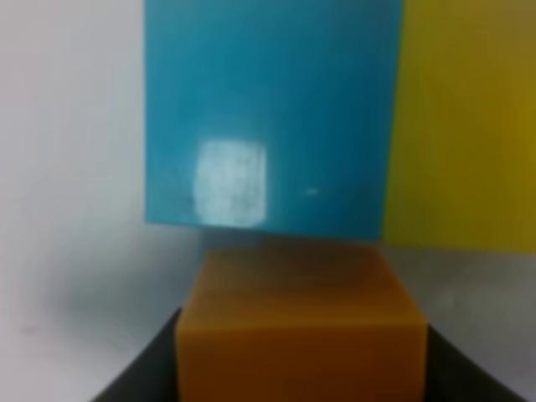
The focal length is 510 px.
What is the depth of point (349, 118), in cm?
8.6
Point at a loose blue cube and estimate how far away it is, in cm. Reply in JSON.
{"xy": [268, 110], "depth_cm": 8.7}
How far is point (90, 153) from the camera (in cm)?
13.0
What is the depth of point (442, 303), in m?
0.129
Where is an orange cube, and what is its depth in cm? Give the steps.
Position in the image: (299, 322)
Edges: (178, 322), (425, 322)
Size in the image = 425 - 178 = 247 px
Physical size ≈ 4.4 cm
Depth = focal length * physical size / size in the image = 510 * 4.4 / 247 = 9.1 cm
